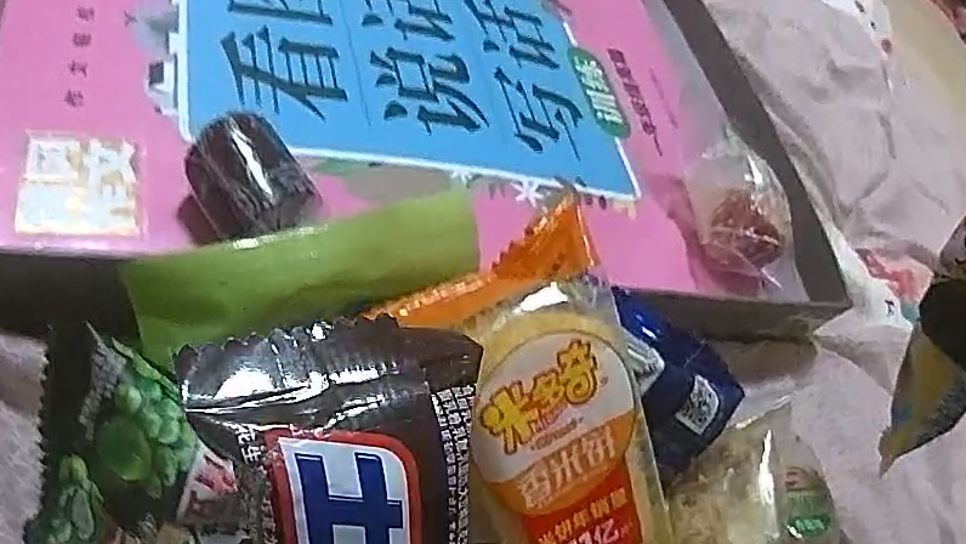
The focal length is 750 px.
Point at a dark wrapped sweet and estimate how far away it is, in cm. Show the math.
Location: (248, 171)
Edge pixels: (198, 203), (294, 155)
Apparent span = sqrt((294 - 198)^2 + (203 - 155)^2) = 107 px
True span ≈ 2.5 cm
Depth = focal length * true span / apparent span = 750 * 2.5 / 107 = 17.5 cm
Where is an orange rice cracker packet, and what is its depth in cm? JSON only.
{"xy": [569, 475], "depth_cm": 14.3}
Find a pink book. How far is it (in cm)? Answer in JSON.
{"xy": [102, 50], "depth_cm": 19.8}
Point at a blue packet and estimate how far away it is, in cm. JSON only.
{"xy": [685, 384], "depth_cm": 17.0}
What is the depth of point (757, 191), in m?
0.242
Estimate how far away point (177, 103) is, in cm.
20.0
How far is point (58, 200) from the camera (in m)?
0.173
